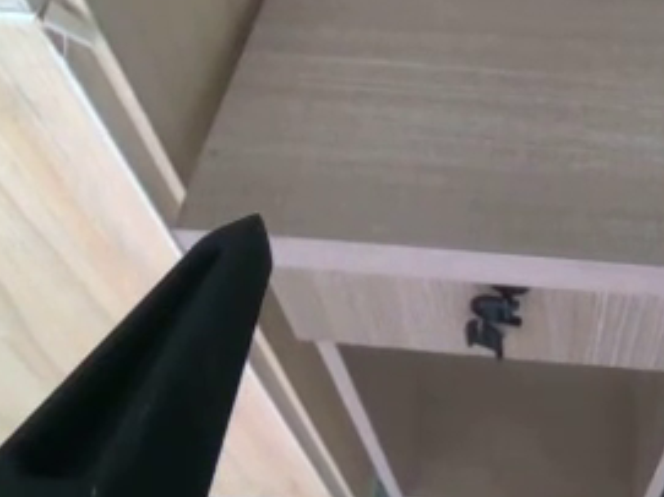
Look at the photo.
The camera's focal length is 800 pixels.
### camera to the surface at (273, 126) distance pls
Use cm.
Around 48.2cm

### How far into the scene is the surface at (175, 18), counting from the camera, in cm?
Around 47.7cm

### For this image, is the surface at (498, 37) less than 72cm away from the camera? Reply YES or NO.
YES

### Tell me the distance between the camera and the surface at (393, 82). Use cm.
Around 48.8cm

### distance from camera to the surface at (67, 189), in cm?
Around 50.5cm

